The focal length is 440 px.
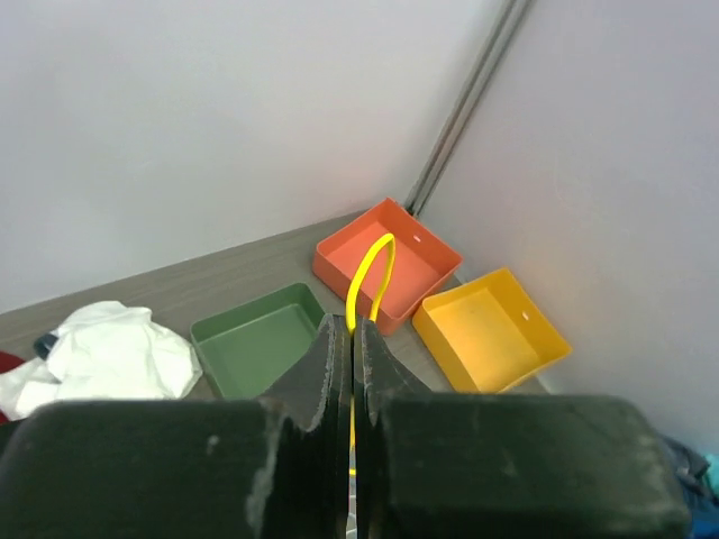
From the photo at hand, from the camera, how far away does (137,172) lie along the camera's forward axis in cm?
53.0

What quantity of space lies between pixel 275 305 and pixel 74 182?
31.0 centimetres

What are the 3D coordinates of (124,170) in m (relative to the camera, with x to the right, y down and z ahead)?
(-0.280, -0.121, 0.519)

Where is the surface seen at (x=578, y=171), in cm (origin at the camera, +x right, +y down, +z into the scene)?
(32.0, -14.8, 64.5)

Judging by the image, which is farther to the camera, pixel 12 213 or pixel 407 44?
pixel 407 44

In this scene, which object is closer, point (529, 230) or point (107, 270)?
point (107, 270)

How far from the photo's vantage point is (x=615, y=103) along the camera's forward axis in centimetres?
57.7

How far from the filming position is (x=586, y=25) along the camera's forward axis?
1.888ft

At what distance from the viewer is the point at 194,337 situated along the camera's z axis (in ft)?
1.978

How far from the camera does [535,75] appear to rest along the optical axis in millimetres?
654

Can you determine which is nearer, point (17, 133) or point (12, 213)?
point (17, 133)

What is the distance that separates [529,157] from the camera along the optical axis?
2.306 feet

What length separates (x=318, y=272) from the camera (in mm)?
747

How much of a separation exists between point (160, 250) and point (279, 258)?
190 millimetres

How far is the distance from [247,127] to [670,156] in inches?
21.00

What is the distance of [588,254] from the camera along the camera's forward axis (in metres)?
0.671

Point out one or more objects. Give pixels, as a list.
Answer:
- yellow cable [354, 297]
